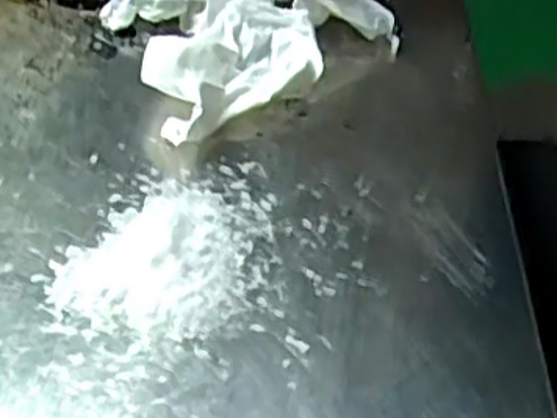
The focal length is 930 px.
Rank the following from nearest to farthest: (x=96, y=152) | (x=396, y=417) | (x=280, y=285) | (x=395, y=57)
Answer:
(x=396, y=417) < (x=280, y=285) < (x=96, y=152) < (x=395, y=57)

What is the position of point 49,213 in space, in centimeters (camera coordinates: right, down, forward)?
(-7.7, 0.2, 31.0)

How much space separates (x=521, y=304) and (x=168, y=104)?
14.2 centimetres

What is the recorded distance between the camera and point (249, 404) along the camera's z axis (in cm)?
27.0

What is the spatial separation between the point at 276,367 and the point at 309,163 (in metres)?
0.084

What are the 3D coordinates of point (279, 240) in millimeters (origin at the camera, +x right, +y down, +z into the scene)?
(0, 10, 312)

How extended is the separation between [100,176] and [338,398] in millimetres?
115

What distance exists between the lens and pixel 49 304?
11.28 inches

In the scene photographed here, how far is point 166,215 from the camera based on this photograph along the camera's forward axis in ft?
1.022

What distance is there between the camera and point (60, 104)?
1.127 ft

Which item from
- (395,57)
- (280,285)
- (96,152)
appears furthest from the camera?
(395,57)

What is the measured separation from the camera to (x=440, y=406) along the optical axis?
276 mm

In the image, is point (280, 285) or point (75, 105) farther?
point (75, 105)

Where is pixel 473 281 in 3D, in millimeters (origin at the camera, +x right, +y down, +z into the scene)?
(65, 24, 311)

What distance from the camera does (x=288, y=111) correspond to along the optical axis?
0.355 meters

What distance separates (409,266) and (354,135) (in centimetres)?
6.2

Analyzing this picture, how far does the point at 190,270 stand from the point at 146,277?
1.4cm

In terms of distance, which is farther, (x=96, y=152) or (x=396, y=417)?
(x=96, y=152)

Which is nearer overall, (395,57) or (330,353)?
(330,353)

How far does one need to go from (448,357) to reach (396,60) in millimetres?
143

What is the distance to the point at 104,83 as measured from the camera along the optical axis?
1.158 feet

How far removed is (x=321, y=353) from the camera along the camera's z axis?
0.937ft

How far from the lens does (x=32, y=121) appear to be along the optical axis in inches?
13.24
